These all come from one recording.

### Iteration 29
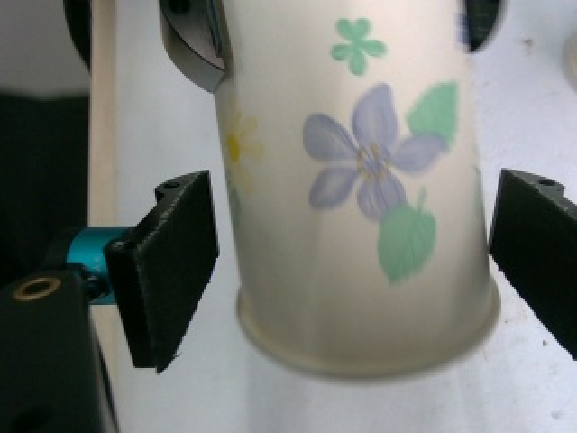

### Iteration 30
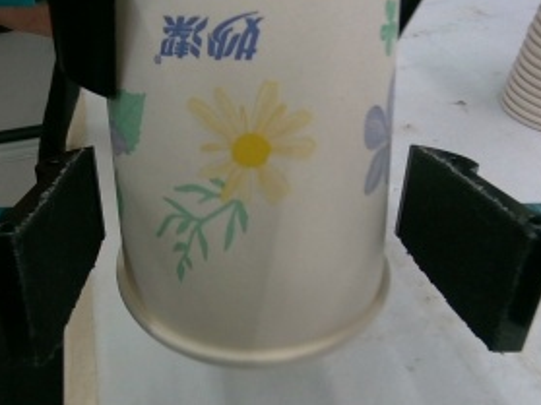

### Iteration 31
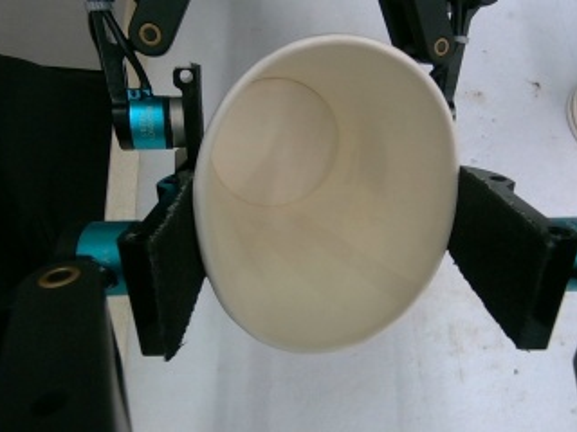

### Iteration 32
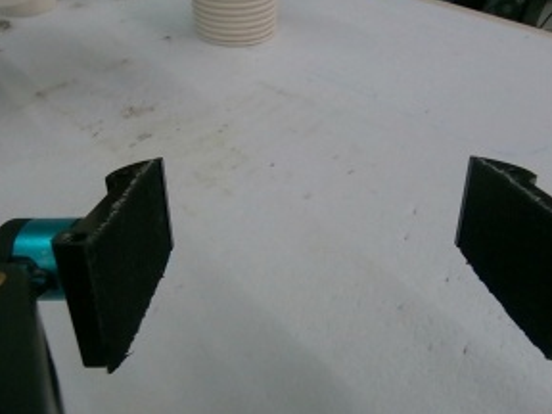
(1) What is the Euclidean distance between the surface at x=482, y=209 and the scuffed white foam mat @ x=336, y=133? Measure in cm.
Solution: 16.9 cm
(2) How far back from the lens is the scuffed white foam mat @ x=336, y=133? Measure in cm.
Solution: 26.2 cm
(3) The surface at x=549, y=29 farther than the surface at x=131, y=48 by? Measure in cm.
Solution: 141.0 cm
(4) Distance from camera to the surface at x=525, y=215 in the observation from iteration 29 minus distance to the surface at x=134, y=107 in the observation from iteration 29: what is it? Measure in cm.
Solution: -12.5 cm
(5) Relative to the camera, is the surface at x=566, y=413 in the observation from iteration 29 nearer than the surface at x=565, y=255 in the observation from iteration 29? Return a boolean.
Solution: false
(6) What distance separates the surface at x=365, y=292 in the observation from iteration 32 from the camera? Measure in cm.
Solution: 18.0 cm
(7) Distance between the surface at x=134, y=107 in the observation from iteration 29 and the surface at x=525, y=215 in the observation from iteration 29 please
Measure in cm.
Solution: 19.5 cm
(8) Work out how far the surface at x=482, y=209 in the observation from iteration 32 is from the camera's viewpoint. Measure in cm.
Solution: 10.0 cm
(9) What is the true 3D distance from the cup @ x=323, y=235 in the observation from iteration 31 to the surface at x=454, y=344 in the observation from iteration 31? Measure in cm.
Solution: 13.1 cm
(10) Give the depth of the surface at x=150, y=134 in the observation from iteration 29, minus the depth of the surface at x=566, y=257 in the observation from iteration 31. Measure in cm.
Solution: 14.1 cm
